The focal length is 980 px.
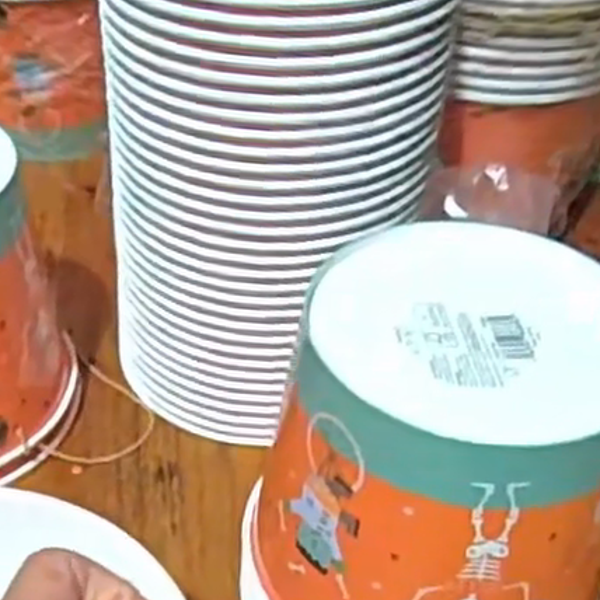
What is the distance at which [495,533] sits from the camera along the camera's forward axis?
341 millimetres

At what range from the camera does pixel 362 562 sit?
1.198 feet

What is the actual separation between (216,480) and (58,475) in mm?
85

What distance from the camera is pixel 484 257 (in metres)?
0.410

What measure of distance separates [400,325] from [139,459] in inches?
8.18

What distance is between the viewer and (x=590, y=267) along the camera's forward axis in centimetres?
40.3

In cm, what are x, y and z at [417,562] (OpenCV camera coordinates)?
(4.3, 9.6, 35.3)

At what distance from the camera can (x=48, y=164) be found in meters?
0.754

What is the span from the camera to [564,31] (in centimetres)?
57.9

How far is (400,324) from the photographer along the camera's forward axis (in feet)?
1.254

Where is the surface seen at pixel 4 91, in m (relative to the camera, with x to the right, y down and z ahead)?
(-0.216, -0.151, 0.726)

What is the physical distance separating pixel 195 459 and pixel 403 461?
22.1 centimetres

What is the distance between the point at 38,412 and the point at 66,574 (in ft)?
0.853

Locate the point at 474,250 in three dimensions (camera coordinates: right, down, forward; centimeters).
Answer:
(7.1, -1.9, 41.3)

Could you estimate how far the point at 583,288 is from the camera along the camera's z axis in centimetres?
39.6

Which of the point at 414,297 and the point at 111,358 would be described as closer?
the point at 414,297

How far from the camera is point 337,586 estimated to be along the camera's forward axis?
37.7cm

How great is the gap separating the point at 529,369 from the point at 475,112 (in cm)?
27.2

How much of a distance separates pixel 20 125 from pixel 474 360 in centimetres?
48.7
